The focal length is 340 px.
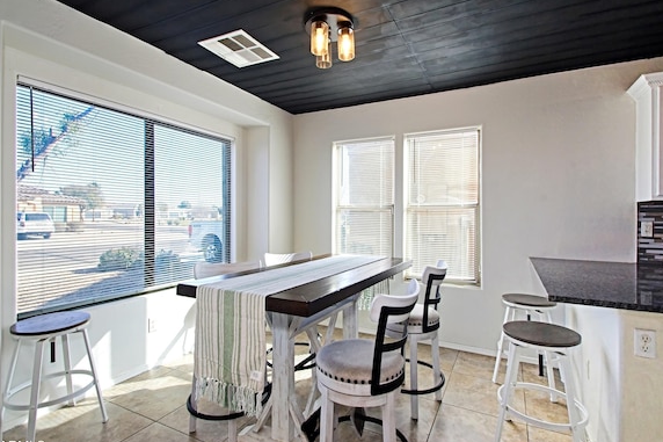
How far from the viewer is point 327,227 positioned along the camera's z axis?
4.20m

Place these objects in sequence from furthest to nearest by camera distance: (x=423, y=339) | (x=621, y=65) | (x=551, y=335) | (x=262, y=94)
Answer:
(x=262, y=94) → (x=621, y=65) → (x=423, y=339) → (x=551, y=335)

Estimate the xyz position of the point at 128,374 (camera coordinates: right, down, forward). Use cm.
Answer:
(-166, 125, 281)

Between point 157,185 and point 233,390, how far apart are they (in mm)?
2156

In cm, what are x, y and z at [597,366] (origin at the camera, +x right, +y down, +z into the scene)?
(151, 82, 193)

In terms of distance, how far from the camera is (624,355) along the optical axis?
1572mm

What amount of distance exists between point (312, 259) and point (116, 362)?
175 centimetres

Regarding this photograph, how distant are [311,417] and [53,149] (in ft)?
8.13

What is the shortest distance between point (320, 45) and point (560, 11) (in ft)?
4.93

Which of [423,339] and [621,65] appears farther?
[621,65]

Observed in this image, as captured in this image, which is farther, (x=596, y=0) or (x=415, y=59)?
(x=415, y=59)

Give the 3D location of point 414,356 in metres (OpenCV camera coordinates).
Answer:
(0.54, 0.88, 2.22)

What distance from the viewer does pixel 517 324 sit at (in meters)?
2.02

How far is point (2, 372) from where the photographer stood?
2.10 m

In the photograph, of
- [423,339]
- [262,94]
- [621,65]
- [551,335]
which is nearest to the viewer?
[551,335]

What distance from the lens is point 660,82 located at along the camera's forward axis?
92.3 inches

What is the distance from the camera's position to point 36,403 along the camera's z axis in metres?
1.93

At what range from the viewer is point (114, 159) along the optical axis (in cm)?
280

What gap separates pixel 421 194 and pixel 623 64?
196 cm

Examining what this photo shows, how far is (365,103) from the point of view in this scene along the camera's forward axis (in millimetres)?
3909

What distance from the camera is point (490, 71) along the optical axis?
3005 millimetres

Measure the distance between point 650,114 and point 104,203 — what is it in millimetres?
4146

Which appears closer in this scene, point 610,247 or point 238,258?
point 610,247
